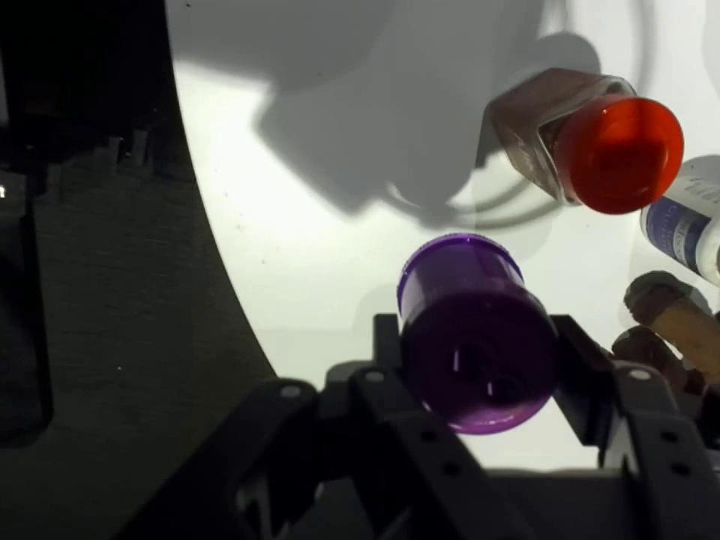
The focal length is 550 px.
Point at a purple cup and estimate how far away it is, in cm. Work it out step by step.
Pixel: (480, 336)
Edges: (401, 338), (554, 328)
Span in the image = √((554 − 401)² + (338 − 328)²) = 153 px
Real span ≈ 4.0 cm
Distance = focal length × real span ÷ span in the image = 550 × 4.0 ÷ 153 = 14.4 cm
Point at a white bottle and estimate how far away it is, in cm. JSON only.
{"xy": [713, 227], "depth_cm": 27.0}
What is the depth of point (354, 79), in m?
0.289
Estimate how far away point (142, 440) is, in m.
1.337
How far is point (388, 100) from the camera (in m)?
0.294
